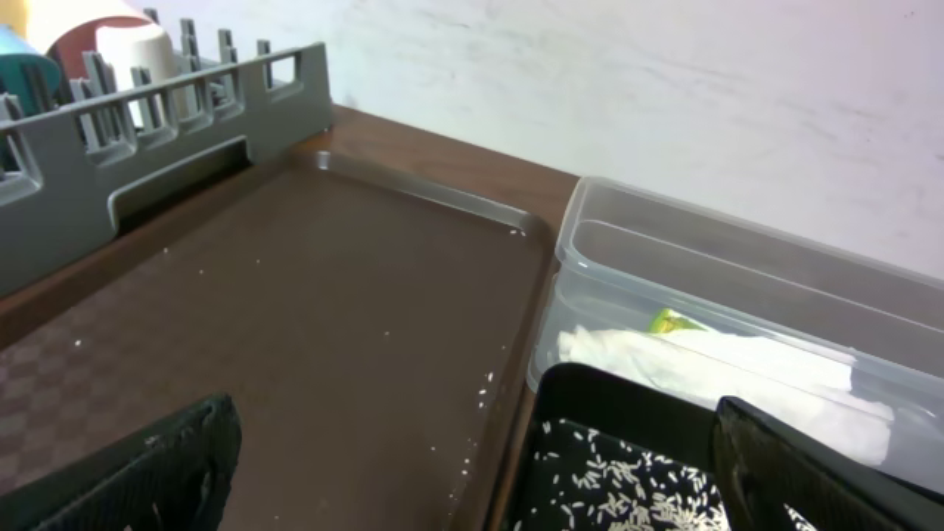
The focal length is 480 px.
**Give me the depth of the brown tray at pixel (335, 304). [cm] Reply in plain English.**
34.1 cm from the camera.

**Estimate the left/right move needed to align the gripper with the brown tray. [cm] Reply in plain English.**
Looks like 9.6 cm left.

